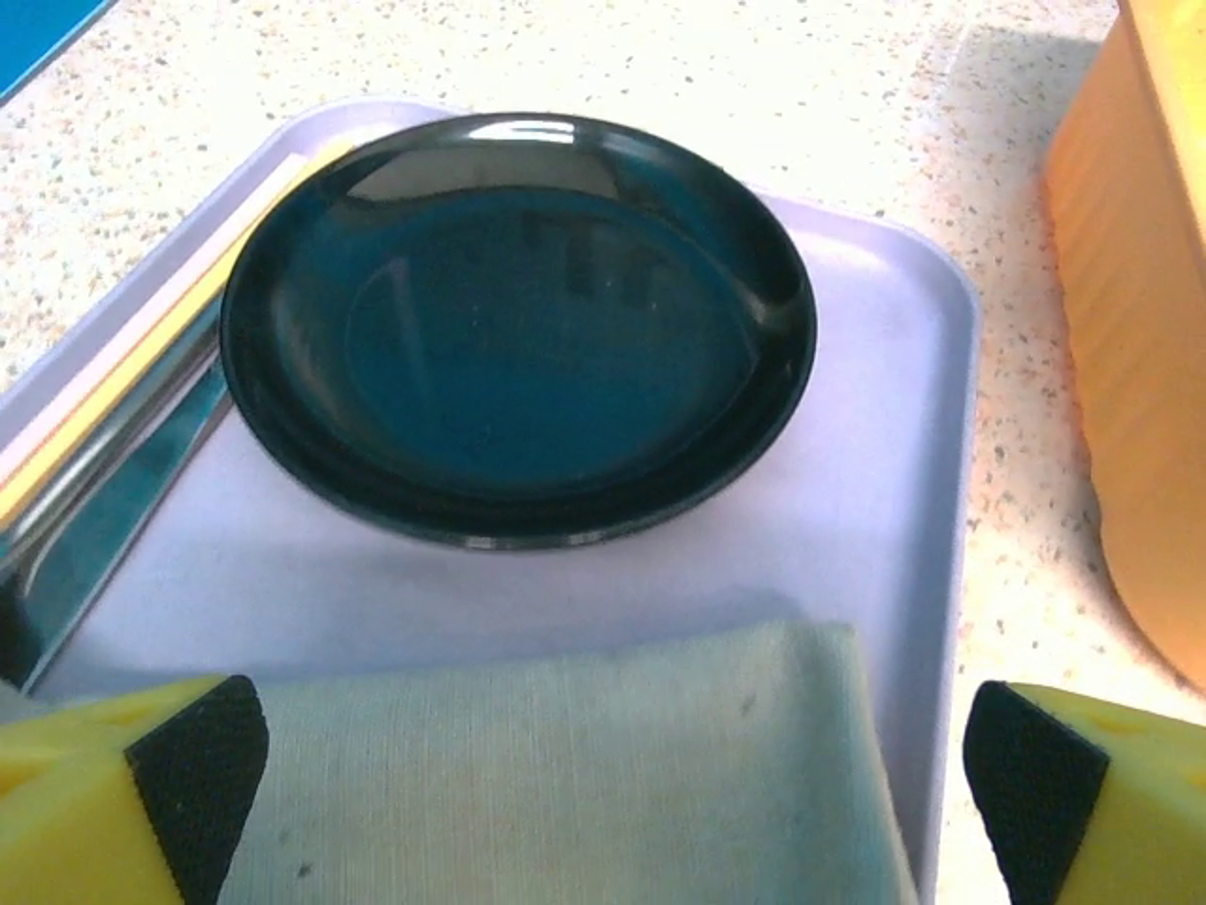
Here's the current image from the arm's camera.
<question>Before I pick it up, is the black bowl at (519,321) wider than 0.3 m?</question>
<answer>no</answer>
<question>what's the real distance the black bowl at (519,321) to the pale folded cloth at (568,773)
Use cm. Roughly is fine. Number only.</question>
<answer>12</answer>
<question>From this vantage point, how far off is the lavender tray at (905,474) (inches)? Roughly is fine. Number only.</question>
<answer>7</answer>
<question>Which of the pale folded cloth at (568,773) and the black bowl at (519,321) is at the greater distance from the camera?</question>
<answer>black bowl</answer>
